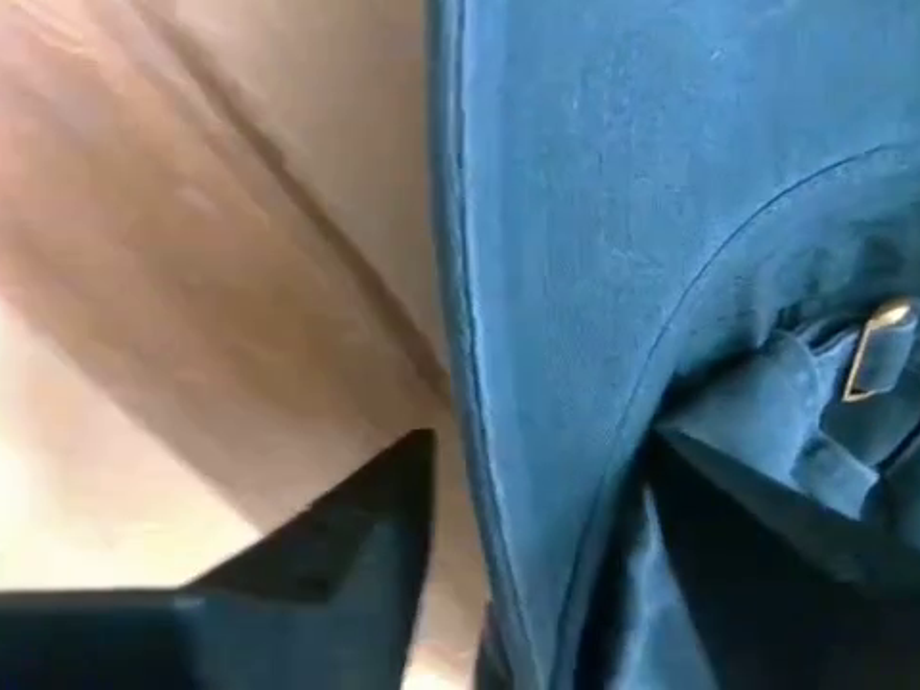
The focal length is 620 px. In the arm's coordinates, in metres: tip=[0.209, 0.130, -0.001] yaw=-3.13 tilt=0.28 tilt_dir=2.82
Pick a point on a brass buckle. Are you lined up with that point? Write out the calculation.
Brass buckle: at (892, 313)
Going straight down, the gripper lands at: (553, 452)
Error right in the picture ~ 0.069 m
Error up in the picture ~ 0.019 m
Picture right, in the arm's axes = (cos(yaw), sin(yaw)) = (cos(-3.13), sin(-3.13)) = (-1.000, -0.012)
Picture up, in the arm's axes = (-sin(yaw), cos(yaw)) = (0.012, -1.000)
Move = error right * picture right + error up * picture up = 0.069 * (-1.000, -0.012) + 0.019 * (0.012, -1.000) = (-0.069, -0.020) m
New position = tip + move = (0.209, 0.130) + (-0.069, -0.020) = (0.140, 0.110) m
Distance to move = sqrt((-0.069)**2 + (-0.020)**2) = 0.072 m
Lined up (within 0.02 m)? 0.072 >= 0.02, so no
